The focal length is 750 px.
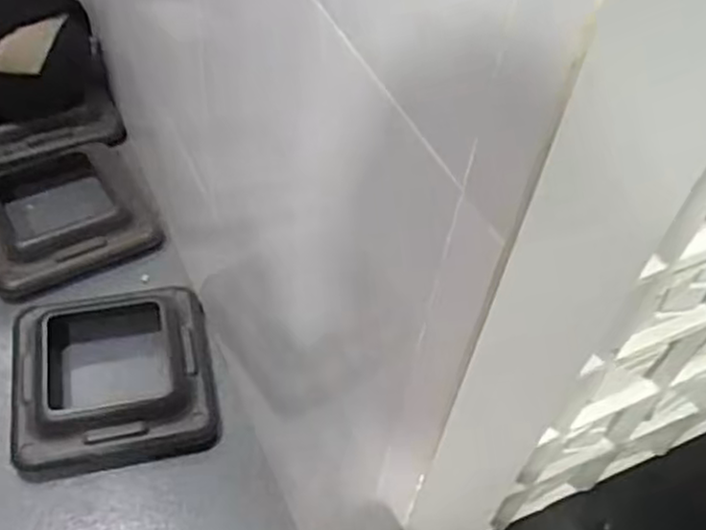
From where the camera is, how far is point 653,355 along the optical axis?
1095mm

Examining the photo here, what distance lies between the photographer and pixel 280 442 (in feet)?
4.629

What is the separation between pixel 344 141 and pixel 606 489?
84.0 centimetres

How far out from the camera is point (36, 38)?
1.673m

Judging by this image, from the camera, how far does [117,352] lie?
1602 millimetres

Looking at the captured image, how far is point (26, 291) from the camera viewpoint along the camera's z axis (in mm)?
1623

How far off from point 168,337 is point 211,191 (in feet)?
1.130

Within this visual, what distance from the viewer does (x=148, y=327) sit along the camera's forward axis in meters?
1.601

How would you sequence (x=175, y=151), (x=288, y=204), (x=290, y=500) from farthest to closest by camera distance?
(x=175, y=151)
(x=288, y=204)
(x=290, y=500)

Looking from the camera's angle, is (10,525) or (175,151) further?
(175,151)

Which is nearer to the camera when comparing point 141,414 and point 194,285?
point 141,414

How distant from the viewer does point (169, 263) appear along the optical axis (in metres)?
1.708

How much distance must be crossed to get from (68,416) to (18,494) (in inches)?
6.67

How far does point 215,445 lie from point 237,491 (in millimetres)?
111

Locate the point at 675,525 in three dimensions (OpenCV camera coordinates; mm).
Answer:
(600, 484, 1395)

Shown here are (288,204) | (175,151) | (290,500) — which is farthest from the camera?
(175,151)

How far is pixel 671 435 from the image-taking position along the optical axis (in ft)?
4.848

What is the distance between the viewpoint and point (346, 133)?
1.391 metres

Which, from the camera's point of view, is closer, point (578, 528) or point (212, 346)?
point (578, 528)

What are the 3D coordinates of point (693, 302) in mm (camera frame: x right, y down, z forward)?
(446, 50, 992)

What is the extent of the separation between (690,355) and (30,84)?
58.56 inches

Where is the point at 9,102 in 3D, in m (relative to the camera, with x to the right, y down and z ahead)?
(-0.812, -0.383, 1.766)

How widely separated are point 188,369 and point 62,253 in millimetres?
408
